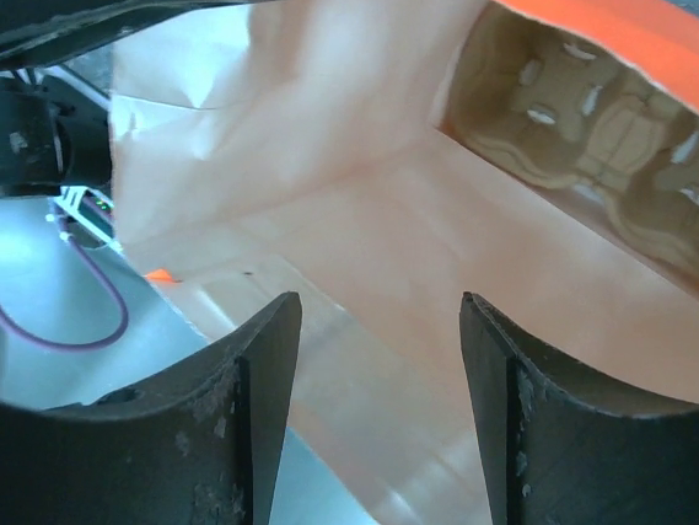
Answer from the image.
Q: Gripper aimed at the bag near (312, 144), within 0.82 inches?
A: No.
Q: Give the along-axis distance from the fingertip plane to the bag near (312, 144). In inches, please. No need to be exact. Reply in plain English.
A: Only counting the approach direction, the bag near (312, 144) is forward of the fingertip plane by 4 inches.
